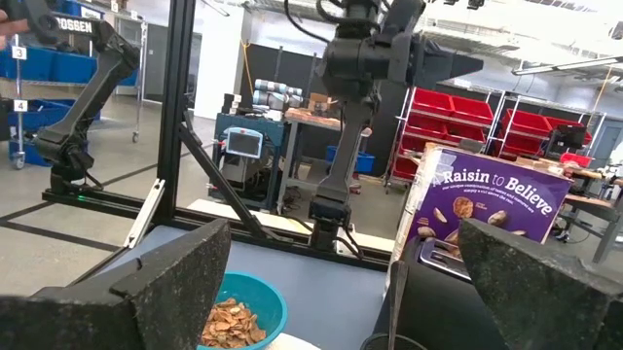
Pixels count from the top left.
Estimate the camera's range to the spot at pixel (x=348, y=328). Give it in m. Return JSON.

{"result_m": 0.5}

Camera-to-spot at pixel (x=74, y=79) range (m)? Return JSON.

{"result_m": 3.5}

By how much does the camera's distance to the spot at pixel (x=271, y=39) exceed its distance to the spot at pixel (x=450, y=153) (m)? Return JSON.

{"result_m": 4.1}

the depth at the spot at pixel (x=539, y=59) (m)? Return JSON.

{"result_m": 4.3}

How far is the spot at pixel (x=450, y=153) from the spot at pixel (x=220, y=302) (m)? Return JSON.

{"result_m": 0.4}

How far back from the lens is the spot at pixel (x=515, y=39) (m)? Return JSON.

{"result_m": 4.3}

